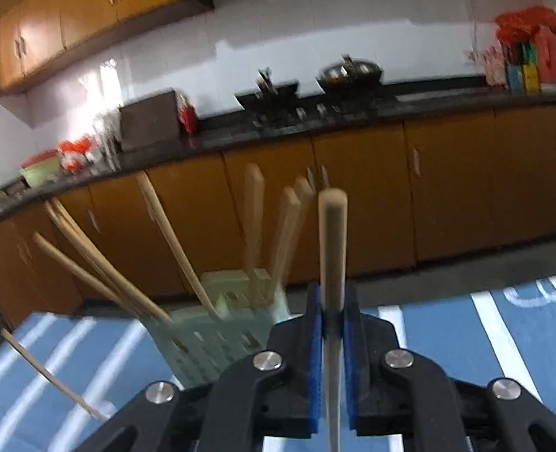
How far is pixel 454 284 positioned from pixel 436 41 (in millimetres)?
1321

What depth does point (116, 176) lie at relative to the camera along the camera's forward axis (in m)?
1.524

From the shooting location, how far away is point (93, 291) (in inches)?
72.45

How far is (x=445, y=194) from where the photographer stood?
4.513 feet

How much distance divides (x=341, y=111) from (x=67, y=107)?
1.901 meters

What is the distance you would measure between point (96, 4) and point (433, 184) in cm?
193.5

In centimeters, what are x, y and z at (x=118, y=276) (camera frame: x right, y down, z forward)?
(-13.3, 4.2, 26.5)

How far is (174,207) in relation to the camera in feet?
5.073

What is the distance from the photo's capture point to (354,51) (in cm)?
168.9

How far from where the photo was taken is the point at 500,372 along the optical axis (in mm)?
295

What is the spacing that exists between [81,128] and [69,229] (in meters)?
2.297

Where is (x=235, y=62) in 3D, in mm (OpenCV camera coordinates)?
(-261, -906, 1798)

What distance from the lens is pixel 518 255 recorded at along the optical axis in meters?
1.411

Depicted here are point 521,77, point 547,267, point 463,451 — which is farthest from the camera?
point 521,77

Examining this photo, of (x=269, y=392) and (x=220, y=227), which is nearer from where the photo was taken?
(x=269, y=392)

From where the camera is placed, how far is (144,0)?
53.90 inches

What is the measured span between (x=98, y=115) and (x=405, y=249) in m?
1.926

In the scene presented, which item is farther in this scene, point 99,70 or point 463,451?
point 99,70

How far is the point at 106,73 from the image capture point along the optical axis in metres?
1.911

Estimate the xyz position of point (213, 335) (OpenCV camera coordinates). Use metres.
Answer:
(-0.058, 0.095, 0.290)

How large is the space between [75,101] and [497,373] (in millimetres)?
2582

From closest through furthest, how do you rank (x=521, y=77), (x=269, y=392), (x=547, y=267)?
1. (x=269, y=392)
2. (x=547, y=267)
3. (x=521, y=77)

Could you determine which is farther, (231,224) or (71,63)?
(71,63)
